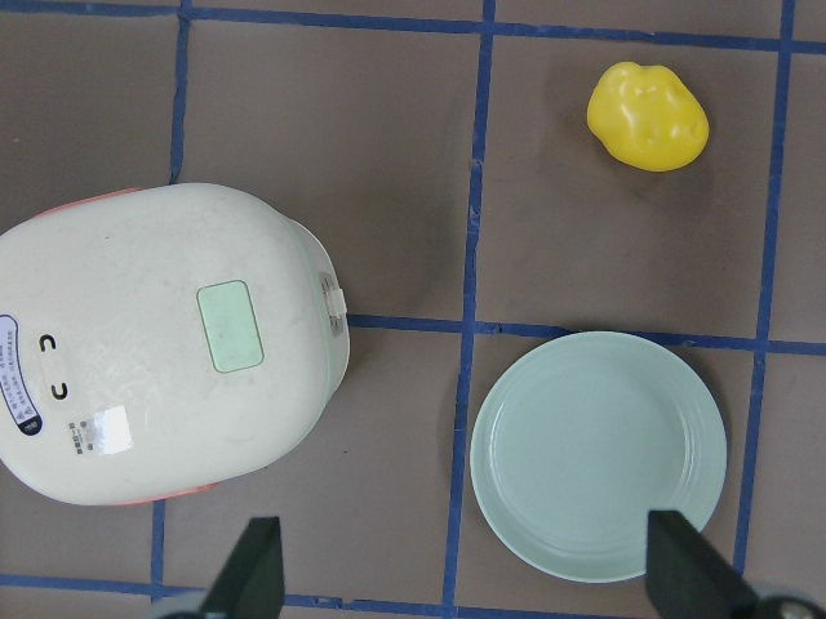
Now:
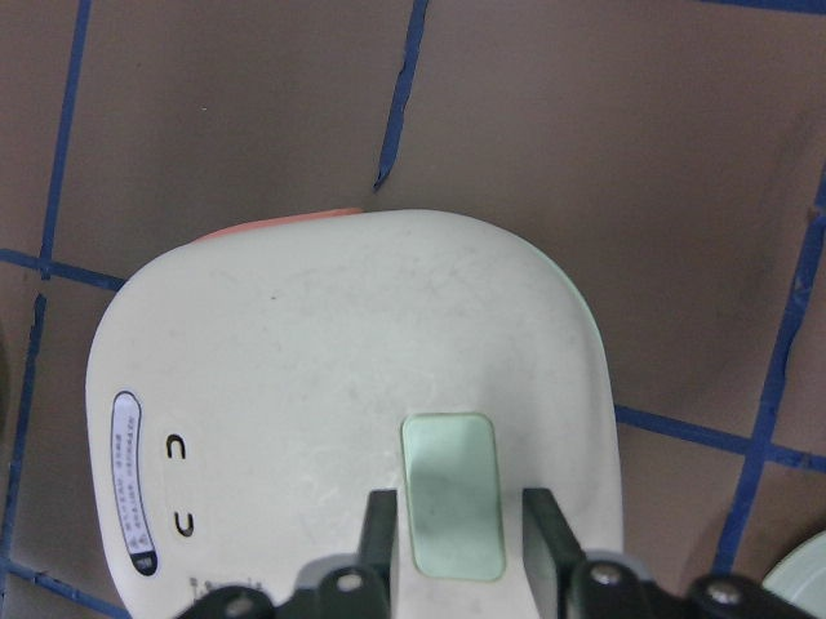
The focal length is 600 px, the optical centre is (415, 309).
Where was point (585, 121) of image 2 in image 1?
[316, 119]
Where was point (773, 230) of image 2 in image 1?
[450, 178]
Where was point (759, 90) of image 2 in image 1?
[426, 87]
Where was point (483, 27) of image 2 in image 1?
[232, 58]
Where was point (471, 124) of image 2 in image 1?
[236, 129]
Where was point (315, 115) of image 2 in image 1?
[112, 135]
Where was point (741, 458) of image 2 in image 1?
[459, 335]
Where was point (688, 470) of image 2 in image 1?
[427, 350]
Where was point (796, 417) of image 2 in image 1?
[487, 300]
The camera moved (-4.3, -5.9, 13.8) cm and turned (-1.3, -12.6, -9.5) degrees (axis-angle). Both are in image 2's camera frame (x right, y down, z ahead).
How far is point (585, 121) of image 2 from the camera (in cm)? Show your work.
In image 1: (316, 119)
Lens distortion: small
With the camera's turn undone = (316, 119) rotated by (1.3, 12.6, 9.5) degrees = (482, 102)
Disparity in x = 482 - 585 = -103 px
Pixels from centre = 482 - 415 = 67 px
Depth = (focal length × move right - pixels from centre × move ahead) / disparity = (600 × (-4.3) - 67 × 13.8) / (-103) = (-2580 - 924.6) / (-103) = -3504.6 / (-103) = 34.0 cm
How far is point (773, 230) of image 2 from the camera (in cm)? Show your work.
In image 1: (450, 178)
Lens distortion: small
With the camera's turn undone = (450, 178) rotated by (1.3, 12.6, 9.5) degrees = (610, 177)
Disparity in x = 610 - 773 = -163 px
Pixels from centre = 610 - 415 = 195 px
Depth = (focal length × move right - pixels from centre × move ahead) / disparity = (600 × (-4.3) - 195 × 13.8) / (-163) = (-2580 - 2691) / (-163) = -5271 / (-163) = 32.3 cm
